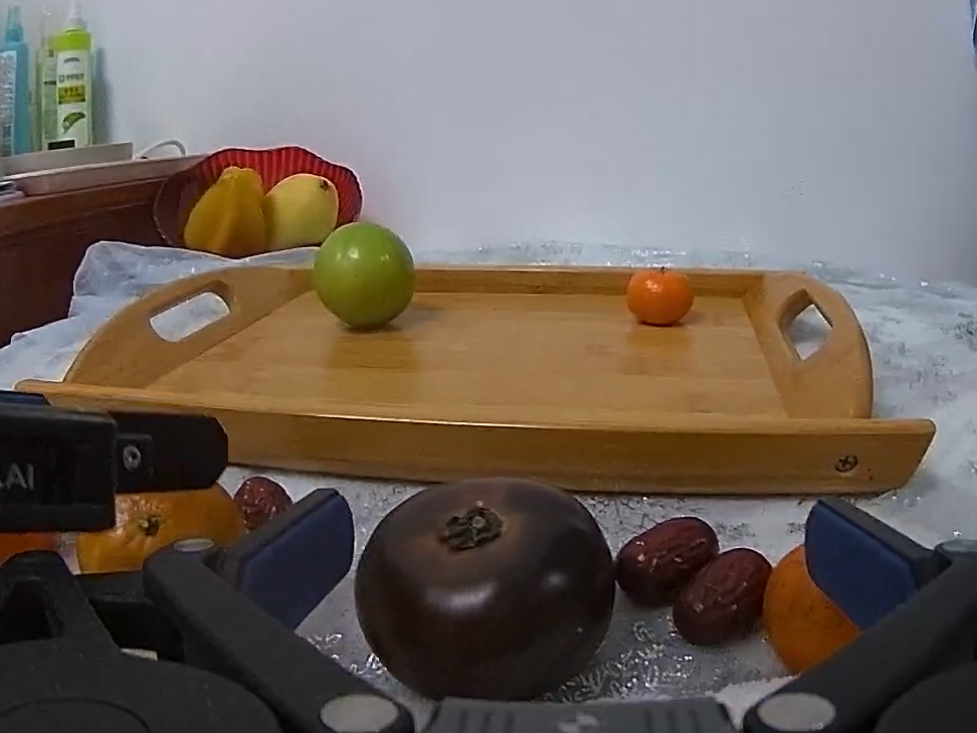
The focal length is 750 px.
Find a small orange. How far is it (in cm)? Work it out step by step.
Location: (659, 297)
Endpoints: (626, 297), (693, 297)
Size in the image = 693 - 626 = 67 px
Actual size: about 3.7 cm
Depth = focal length * actual size / size in the image = 750 * 3.7 / 67 = 41.4 cm
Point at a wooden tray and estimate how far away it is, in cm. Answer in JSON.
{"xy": [509, 369], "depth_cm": 35.8}
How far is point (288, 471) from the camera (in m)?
0.271
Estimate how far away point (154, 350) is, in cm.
34.8
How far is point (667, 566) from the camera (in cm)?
20.2
